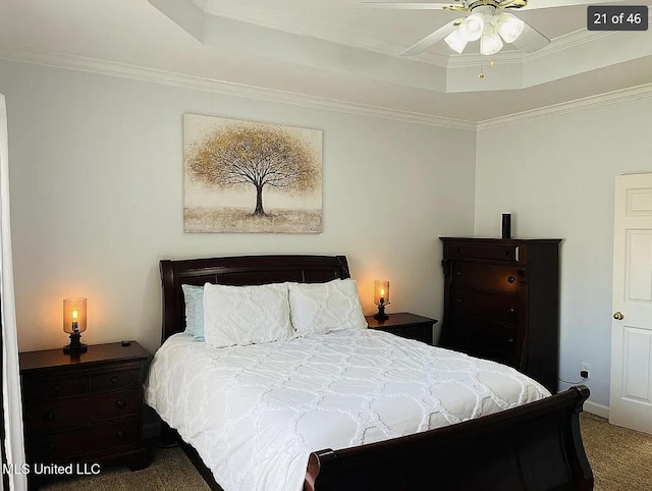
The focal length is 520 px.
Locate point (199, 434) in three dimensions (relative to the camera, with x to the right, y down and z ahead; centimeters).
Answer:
(-63, 94, 258)

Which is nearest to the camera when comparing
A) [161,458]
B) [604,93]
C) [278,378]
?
[278,378]

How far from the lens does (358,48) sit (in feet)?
11.8

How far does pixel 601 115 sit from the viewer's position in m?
4.13

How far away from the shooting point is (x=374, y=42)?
3.61 m

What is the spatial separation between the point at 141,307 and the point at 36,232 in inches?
32.3

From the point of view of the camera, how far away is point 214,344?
3195 mm

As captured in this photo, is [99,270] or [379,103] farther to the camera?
[379,103]

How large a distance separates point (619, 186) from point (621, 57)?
1047 millimetres

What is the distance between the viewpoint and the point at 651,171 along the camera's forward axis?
3.83m

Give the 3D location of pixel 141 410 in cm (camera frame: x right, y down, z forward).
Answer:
(-113, 101, 316)

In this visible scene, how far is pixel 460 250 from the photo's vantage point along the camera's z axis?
15.6ft

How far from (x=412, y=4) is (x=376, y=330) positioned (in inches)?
92.9

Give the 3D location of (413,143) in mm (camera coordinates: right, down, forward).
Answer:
(814, -956, 4832)

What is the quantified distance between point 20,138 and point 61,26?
0.79 m

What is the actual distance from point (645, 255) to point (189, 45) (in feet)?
11.4

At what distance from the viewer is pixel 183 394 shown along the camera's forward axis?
285cm

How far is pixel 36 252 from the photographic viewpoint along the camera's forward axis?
10.7 feet

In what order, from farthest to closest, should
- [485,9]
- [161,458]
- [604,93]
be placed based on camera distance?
[604,93] → [161,458] → [485,9]

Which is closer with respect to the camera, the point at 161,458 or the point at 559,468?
the point at 559,468

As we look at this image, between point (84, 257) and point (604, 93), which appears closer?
point (84, 257)

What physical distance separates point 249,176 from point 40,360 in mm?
1875

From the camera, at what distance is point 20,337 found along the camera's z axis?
3.23 metres
